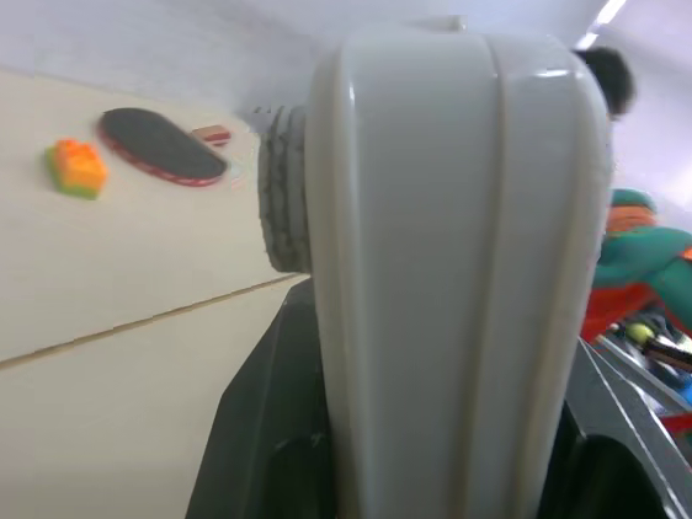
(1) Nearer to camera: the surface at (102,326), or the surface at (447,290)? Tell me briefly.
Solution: The surface at (447,290) is nearer the lens.
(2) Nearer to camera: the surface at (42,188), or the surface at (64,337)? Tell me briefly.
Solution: The surface at (64,337) is nearer the lens.
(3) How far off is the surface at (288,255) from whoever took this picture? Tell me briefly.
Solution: Roughly 0.064 m.
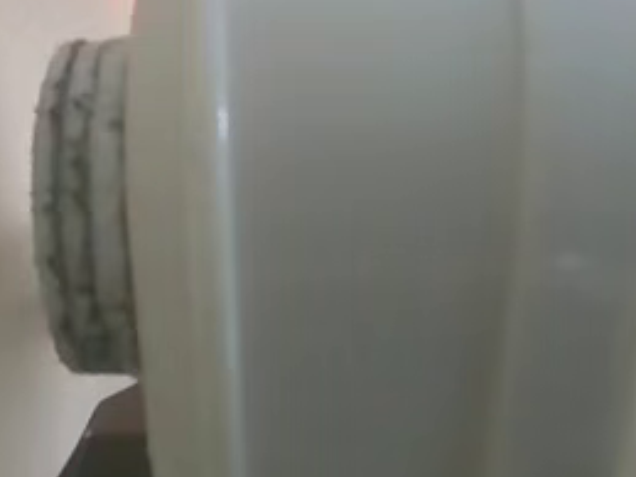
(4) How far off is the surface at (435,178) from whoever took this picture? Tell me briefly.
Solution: Roughly 0.058 m.
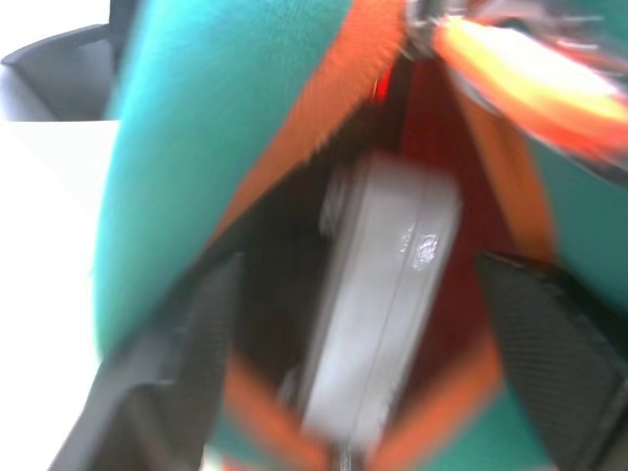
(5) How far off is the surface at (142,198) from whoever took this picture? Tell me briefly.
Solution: Roughly 0.070 m.
